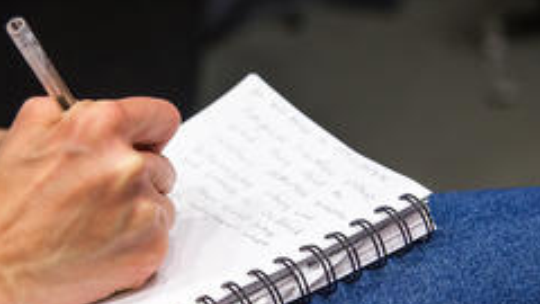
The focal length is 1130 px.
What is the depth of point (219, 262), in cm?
49.3
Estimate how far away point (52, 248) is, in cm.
47.6
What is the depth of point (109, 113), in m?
0.474
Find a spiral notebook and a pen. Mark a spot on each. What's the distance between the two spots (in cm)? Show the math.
Spiral notebook: at (210, 269), depth: about 49.0 cm
Pen: at (39, 61), depth: about 49.2 cm
Offset across the image: about 11.7 cm
Depth offset = 49.2 - 49.0 = 0.2 cm
Straight-line distance = sqrt(offset across the image^2 + depth offset^2) = sqrt(11.7^2 + 0.2^2) = 11.7 cm
